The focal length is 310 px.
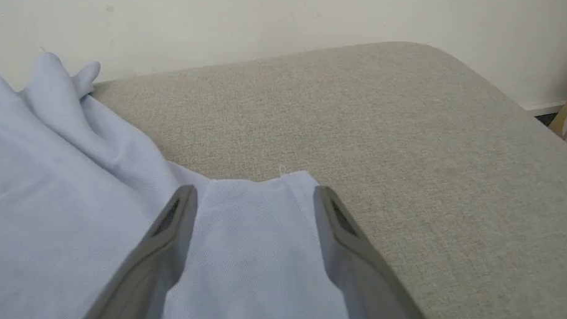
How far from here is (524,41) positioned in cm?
61.5

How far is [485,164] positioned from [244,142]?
0.18 meters

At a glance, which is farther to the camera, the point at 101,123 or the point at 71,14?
the point at 71,14

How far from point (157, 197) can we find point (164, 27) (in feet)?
1.17

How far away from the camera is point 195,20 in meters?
0.46

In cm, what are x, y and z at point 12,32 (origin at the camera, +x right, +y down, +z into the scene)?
(-40.6, -19.1, 41.0)

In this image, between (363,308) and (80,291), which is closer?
(363,308)

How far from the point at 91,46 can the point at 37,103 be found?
0.711ft

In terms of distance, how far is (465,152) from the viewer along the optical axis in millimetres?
252

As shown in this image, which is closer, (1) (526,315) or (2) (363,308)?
(2) (363,308)

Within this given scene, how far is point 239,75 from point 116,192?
0.20m

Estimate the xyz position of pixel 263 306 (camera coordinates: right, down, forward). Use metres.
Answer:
(-0.010, 0.075, 0.156)

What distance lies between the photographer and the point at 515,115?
30.1cm

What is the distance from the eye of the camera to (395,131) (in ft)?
0.88

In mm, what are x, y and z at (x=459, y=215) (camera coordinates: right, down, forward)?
(113, 37, 208)

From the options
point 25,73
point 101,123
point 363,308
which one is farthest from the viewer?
point 25,73

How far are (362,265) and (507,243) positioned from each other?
16.7 centimetres

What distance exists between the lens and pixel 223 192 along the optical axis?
20.3 cm

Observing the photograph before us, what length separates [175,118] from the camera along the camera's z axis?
0.28m

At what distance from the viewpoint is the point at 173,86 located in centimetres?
33.6

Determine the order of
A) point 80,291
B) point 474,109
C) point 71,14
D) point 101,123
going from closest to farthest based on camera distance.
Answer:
point 80,291
point 101,123
point 474,109
point 71,14

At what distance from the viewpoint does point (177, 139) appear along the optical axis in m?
0.26

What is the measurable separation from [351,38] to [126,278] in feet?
1.79
